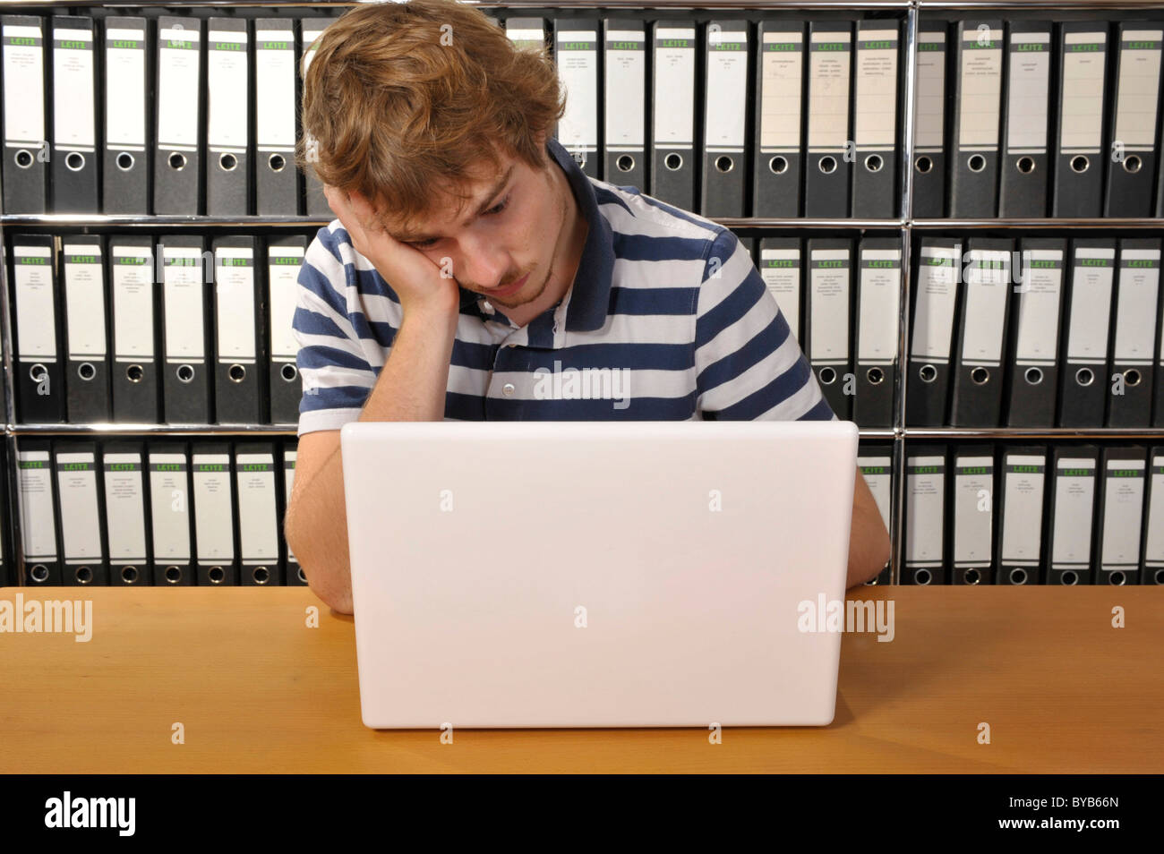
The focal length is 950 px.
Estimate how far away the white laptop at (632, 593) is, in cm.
60.7
